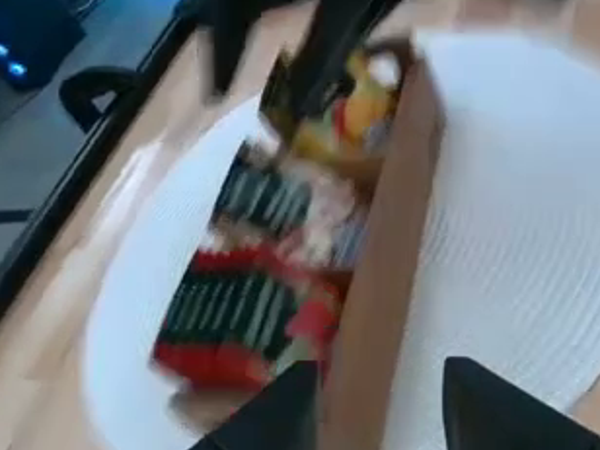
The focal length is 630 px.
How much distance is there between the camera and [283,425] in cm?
7.7

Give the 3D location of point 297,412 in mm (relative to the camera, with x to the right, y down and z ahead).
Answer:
(0, 25, 82)

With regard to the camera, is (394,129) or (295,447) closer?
(295,447)

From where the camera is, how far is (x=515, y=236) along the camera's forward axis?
326 millimetres

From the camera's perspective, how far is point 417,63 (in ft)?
1.231

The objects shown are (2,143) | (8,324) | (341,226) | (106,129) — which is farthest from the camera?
(2,143)

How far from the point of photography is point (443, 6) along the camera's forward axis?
508 millimetres

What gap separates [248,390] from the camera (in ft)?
0.866

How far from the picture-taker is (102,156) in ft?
1.959

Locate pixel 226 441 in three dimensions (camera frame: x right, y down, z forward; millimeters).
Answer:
(-9, 25, 73)

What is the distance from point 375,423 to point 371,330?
4.3 cm

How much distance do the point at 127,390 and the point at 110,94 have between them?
1.201 feet

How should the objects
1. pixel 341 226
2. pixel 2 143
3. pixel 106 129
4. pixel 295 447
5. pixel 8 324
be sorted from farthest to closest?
pixel 2 143 > pixel 106 129 > pixel 8 324 > pixel 341 226 > pixel 295 447

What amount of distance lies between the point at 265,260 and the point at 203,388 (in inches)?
2.59

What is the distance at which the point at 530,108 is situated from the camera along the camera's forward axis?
384mm

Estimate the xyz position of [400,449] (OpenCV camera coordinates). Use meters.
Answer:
(0.046, 0.102, 0.278)

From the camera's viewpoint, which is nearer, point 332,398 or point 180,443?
point 332,398

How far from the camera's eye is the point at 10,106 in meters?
3.386

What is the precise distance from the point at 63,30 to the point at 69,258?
10.527ft

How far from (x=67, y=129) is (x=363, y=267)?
278.8 centimetres

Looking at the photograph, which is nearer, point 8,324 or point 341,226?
point 341,226

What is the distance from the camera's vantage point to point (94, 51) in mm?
3296

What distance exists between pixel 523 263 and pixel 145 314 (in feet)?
0.813
